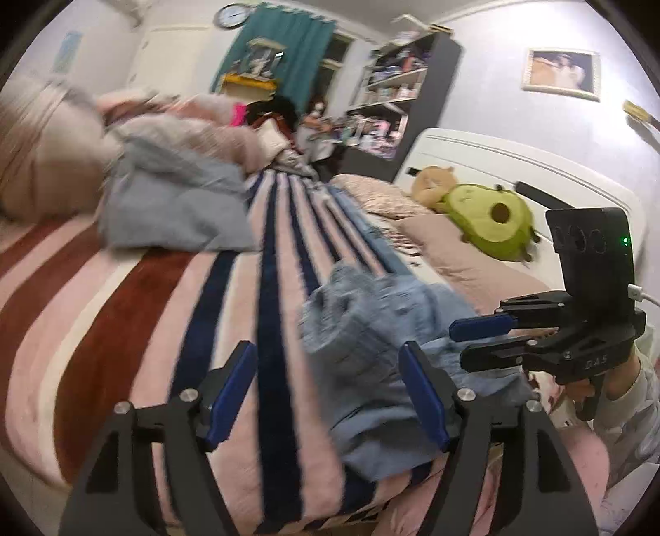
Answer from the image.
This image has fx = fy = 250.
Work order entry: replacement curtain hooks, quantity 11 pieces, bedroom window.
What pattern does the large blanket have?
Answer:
Multicoloured stripes
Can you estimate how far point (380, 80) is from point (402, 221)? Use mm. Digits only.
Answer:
2008
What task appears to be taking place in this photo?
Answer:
Someone seems to be folding or sorting clothes using hand-held grippers.
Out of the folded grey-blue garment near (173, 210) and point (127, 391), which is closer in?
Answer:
point (127, 391)
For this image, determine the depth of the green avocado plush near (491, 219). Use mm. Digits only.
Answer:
739
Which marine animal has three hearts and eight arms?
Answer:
An octopus
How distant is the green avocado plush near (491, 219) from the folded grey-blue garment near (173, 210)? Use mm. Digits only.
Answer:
919
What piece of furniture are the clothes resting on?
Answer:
A bed
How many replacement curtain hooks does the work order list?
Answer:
The work order lists 11 pieces.
